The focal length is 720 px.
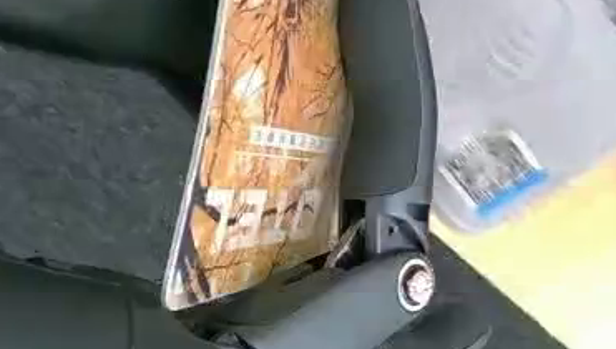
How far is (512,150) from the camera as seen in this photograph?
0.191 meters

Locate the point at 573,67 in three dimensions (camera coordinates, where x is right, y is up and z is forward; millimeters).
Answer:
(68, 27, 178)

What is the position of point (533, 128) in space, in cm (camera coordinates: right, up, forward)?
(6.0, 1.2, 18.7)

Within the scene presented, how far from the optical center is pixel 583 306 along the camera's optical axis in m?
0.267

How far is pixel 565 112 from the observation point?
0.184 metres

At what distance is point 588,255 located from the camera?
254 millimetres

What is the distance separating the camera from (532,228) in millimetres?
245

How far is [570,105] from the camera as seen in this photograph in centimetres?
18.4

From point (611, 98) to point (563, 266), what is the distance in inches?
3.58

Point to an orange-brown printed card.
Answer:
(278, 32)

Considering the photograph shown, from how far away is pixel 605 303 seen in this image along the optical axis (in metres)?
0.267

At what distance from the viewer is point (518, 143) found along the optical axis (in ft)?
0.622
